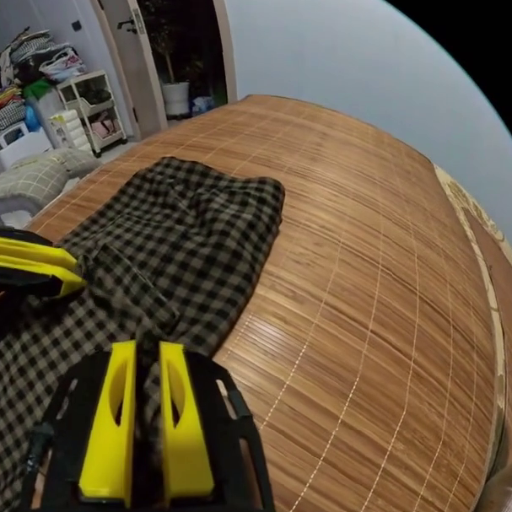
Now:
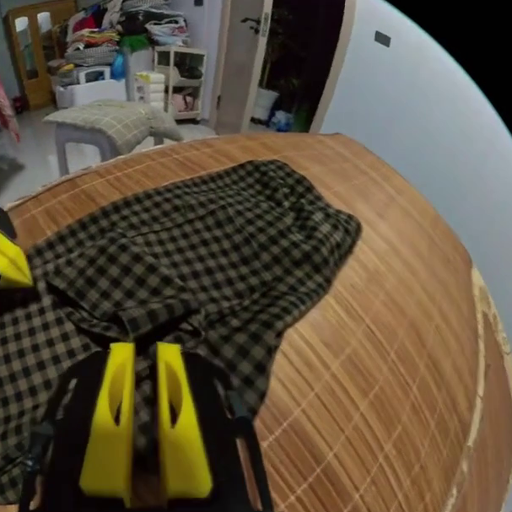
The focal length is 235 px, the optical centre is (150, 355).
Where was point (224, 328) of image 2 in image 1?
hidden
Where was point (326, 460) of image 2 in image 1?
[300, 501]
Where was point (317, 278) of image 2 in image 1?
[234, 279]
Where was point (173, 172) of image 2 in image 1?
[68, 222]
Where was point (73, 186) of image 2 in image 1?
out of view
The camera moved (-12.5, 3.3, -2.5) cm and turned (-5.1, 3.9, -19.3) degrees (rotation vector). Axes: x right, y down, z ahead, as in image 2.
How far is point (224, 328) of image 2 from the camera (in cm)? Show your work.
Same point in image 1: hidden, so can't triangulate
Depth ≈ 24.5 cm
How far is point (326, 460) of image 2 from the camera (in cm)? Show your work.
Same point in image 1: (300, 501)
Lens distortion: too large to triangulate
Depth ≈ 21.0 cm
